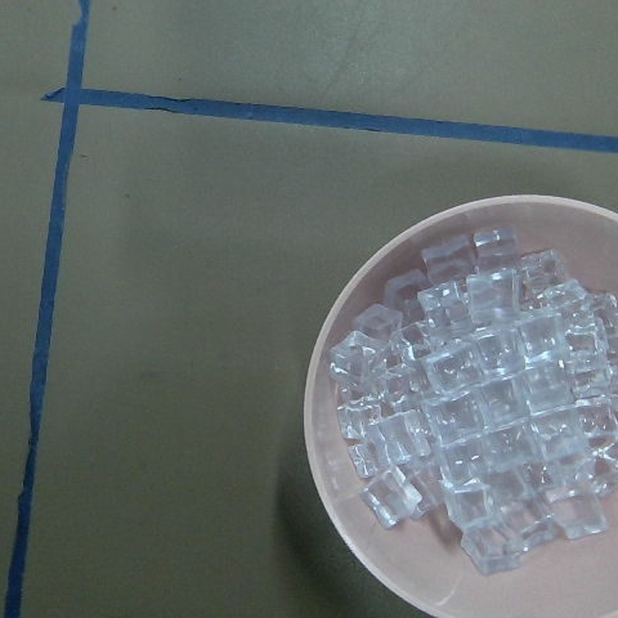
I need the ice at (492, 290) at the pink bowl at (607, 573). Do I move it left or right in the picture?
Answer: Right
At a 1 centimeter opening, is the ice narrow enough for the gripper fingers? Answer yes or no.
Answer: No
The pink bowl at (607, 573) is the goal: which vertical direction on screen gets the ice there?
Answer: Down
